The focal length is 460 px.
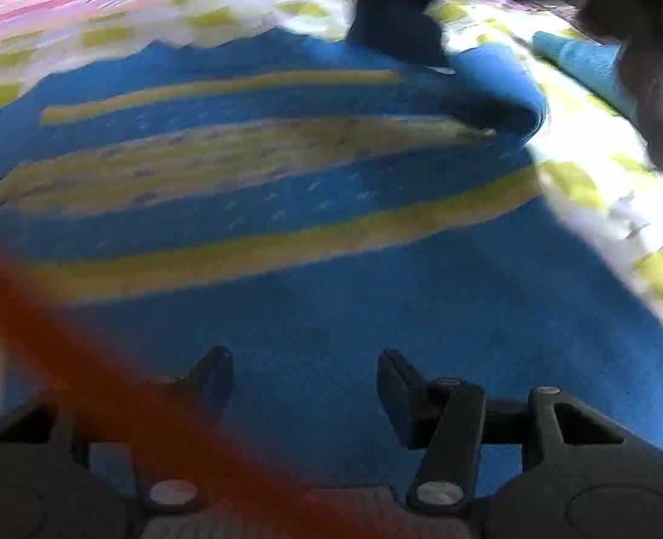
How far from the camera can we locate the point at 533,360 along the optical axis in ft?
0.648

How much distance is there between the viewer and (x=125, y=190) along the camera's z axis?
0.225m

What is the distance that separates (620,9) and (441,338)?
15.7 cm

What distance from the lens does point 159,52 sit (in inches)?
13.07

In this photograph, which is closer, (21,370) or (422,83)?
(21,370)

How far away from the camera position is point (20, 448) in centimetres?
6.0

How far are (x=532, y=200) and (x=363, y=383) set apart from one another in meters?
0.181

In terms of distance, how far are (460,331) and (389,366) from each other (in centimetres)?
8.8

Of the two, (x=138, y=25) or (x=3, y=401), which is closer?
(x=3, y=401)

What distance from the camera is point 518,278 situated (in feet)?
0.757

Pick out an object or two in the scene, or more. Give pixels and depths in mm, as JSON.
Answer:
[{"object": "yellow-checked bed sheet", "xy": [581, 183], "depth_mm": 324}]

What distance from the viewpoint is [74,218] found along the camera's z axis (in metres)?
0.205

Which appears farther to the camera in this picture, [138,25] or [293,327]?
[138,25]

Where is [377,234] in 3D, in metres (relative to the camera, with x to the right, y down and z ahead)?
(0.024, -0.018, 0.234)

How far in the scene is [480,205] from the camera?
0.863 ft

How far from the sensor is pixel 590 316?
8.69 inches

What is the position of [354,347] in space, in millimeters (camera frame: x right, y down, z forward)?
(10, 33, 190)

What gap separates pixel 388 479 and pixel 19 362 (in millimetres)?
156
